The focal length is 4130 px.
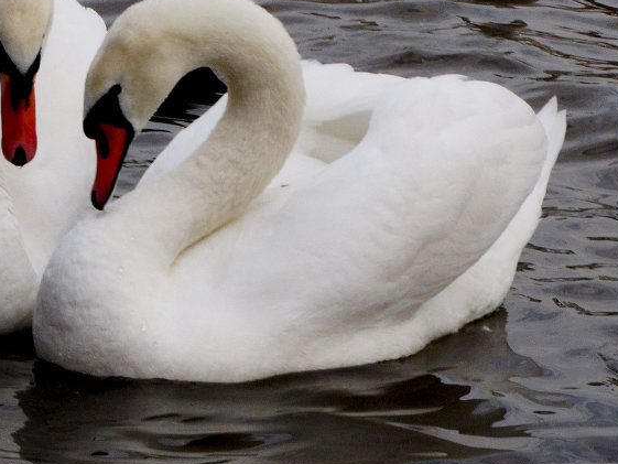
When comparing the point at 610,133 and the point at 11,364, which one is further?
the point at 610,133

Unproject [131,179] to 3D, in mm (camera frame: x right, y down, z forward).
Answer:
(-733, -219, 17084)

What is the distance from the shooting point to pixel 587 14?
69.1 feet

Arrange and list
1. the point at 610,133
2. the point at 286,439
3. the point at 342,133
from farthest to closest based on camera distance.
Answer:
the point at 610,133 → the point at 342,133 → the point at 286,439

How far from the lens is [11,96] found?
44.2 ft

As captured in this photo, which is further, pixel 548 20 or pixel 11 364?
pixel 548 20

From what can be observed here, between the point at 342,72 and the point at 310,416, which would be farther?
the point at 342,72

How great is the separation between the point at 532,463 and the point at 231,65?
193 cm

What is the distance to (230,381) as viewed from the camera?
44.0 feet

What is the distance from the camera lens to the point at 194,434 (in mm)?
12683

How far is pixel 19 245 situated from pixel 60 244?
0.40 m

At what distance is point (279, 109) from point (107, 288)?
3.17 feet

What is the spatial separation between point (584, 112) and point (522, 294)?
328cm

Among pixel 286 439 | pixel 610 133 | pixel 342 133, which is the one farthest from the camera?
pixel 610 133

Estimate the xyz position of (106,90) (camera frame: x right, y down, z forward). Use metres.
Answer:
(-0.65, -0.45, 13.30)

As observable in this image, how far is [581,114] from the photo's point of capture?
1850 cm

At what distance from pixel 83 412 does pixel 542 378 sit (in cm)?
168

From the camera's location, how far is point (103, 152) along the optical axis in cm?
1349

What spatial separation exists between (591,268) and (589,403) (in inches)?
91.1

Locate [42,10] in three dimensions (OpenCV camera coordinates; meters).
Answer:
(-0.86, -0.71, 13.29)

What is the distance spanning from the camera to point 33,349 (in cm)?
1415

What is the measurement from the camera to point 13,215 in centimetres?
1432

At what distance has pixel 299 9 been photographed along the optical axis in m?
21.0
